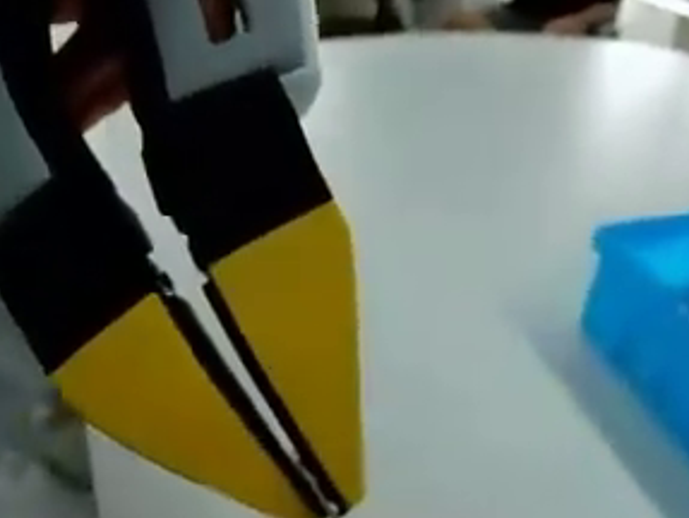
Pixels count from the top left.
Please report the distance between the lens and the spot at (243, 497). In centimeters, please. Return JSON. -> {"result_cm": 7.8}
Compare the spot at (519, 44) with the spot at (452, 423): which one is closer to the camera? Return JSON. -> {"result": "spot at (452, 423)"}
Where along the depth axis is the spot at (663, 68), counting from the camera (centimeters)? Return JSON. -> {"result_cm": 70.7}
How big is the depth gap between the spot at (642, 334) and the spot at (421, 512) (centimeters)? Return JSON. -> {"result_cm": 2.4}
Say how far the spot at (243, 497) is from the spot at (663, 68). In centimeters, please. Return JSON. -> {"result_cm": 91.2}
